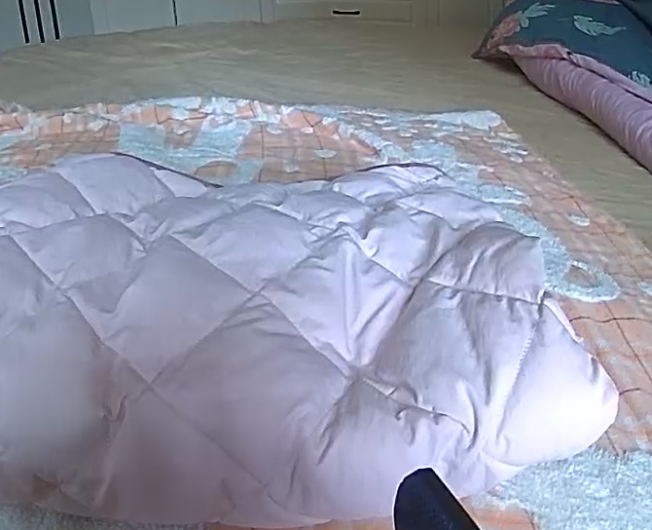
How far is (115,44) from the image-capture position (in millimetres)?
1505

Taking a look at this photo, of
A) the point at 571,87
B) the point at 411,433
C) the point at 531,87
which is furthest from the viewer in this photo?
the point at 531,87

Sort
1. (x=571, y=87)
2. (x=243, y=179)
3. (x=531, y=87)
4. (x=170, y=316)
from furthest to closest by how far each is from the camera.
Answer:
(x=531, y=87), (x=571, y=87), (x=243, y=179), (x=170, y=316)

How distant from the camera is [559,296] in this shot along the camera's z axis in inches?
18.34

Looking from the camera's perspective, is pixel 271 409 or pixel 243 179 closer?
pixel 271 409

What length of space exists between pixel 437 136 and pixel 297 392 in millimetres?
625

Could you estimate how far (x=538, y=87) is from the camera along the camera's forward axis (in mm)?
1144

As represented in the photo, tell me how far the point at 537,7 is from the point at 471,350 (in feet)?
3.917

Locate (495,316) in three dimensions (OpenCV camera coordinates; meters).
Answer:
(0.080, 0.022, 0.271)

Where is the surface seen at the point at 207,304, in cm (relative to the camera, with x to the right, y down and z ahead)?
(-5.7, 1.9, 28.2)

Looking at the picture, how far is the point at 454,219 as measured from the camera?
382mm

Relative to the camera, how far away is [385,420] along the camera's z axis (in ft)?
0.801

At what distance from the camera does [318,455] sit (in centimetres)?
23.8

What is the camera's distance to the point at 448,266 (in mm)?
318

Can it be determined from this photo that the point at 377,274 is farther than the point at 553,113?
No

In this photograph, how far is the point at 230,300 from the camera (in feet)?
0.946

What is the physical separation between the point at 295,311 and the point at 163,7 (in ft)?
8.626

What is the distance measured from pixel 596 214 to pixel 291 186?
1.215 feet

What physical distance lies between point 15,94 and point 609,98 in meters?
1.095

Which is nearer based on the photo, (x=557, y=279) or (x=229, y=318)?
(x=229, y=318)

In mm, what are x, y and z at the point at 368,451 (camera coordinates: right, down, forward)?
(20, 75, 238)

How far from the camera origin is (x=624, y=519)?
27.5 cm

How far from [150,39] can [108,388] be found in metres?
1.513
